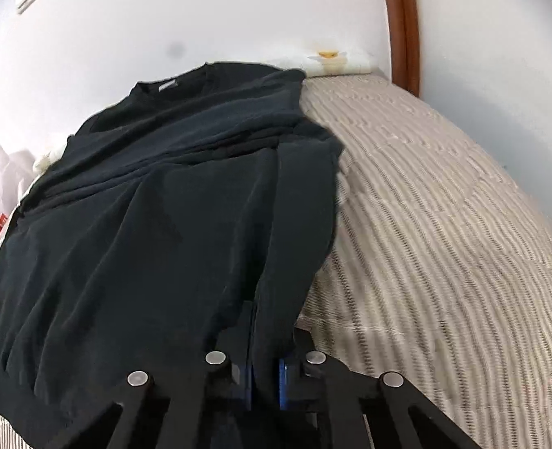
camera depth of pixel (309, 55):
418 mm
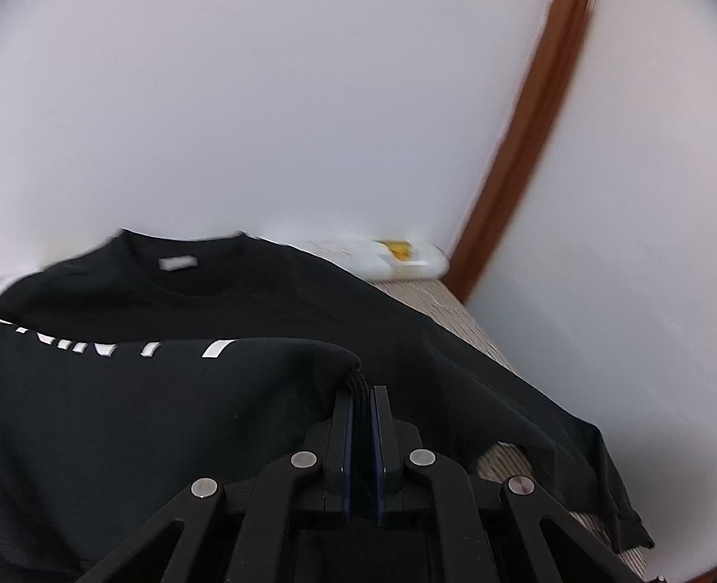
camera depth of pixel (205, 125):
265 mm
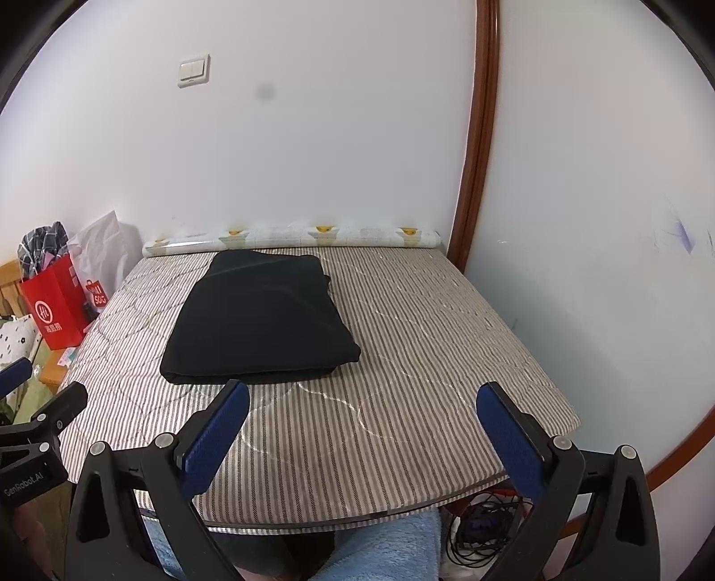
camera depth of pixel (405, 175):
711 mm
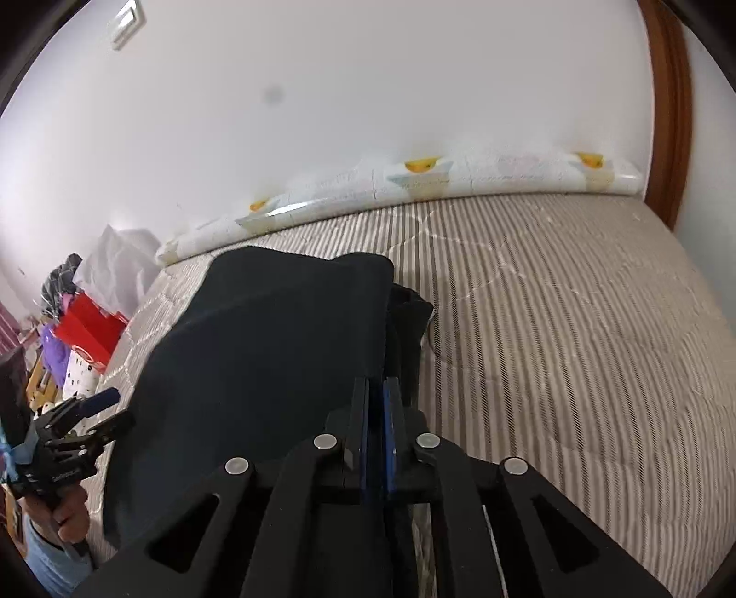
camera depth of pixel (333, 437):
77 mm
